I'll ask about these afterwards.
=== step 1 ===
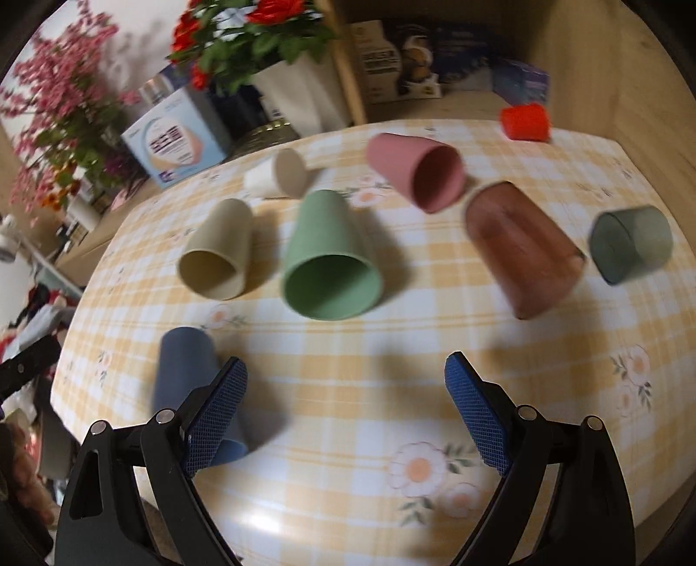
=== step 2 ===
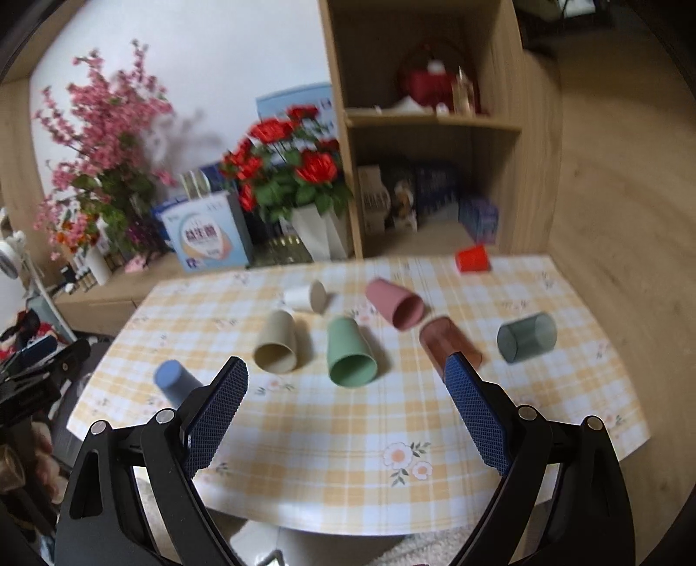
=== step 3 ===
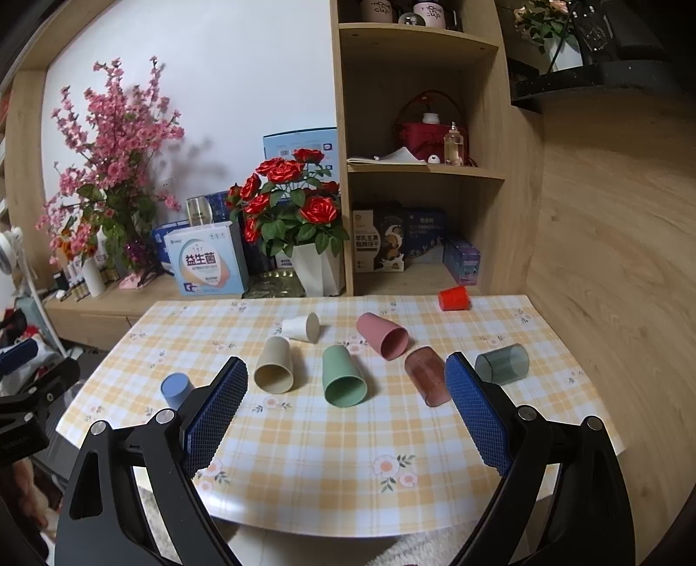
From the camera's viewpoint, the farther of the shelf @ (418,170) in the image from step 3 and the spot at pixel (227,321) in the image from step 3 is the spot at pixel (227,321) in the image from step 3.
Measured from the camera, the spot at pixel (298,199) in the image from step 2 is 0.55 m away.
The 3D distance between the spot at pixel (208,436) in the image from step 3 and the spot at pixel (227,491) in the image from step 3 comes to 0.34 m.
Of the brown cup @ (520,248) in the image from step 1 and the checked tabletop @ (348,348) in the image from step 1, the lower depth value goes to the brown cup.
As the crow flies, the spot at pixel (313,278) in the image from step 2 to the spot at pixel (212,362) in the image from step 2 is 0.31 m.
